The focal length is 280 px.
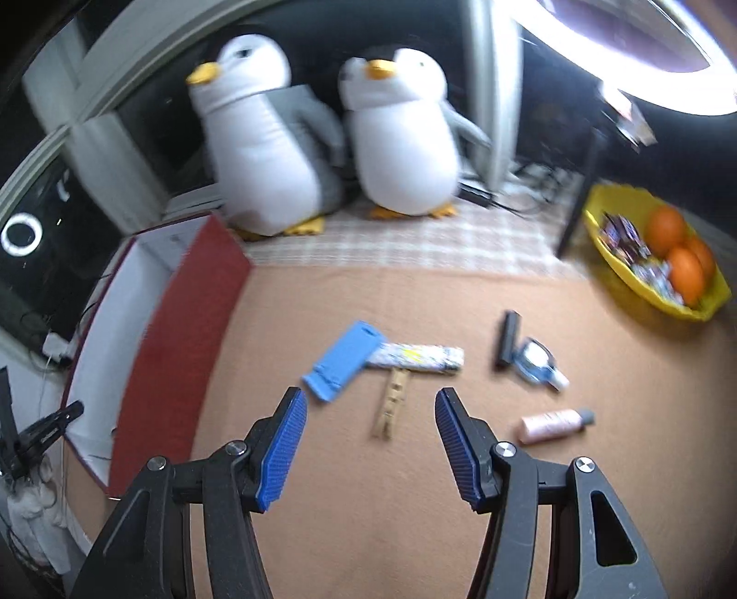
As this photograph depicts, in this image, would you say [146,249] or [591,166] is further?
[146,249]

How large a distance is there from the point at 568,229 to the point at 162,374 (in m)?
0.45

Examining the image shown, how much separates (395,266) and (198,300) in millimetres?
216

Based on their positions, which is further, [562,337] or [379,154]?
[379,154]

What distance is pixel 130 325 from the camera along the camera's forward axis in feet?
1.03

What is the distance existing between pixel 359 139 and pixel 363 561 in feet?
1.33

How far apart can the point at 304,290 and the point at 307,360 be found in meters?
0.09

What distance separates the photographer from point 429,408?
227 mm

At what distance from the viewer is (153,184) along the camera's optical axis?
0.45 meters

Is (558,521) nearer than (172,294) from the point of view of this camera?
Yes

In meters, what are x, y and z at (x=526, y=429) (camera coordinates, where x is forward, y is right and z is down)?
(0.185, 0.121, 0.085)

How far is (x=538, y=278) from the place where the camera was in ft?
0.88

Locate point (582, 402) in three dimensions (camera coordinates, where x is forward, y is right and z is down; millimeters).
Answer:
(197, 193, 75)

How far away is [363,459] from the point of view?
21.6 centimetres

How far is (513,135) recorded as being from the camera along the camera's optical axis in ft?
0.90

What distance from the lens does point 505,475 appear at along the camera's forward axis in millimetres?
65

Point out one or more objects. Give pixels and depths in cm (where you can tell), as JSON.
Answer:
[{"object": "blue flat holder", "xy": [343, 360], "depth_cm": 25.2}, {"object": "yellow bowl", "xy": [617, 265]}, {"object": "patterned tube", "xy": [419, 360], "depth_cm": 23.9}, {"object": "red box", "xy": [171, 341], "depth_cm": 22.3}, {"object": "small clear bottle", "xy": [539, 362]}, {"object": "wooden clothespin", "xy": [392, 406], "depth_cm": 22.4}]

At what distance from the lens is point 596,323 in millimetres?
228
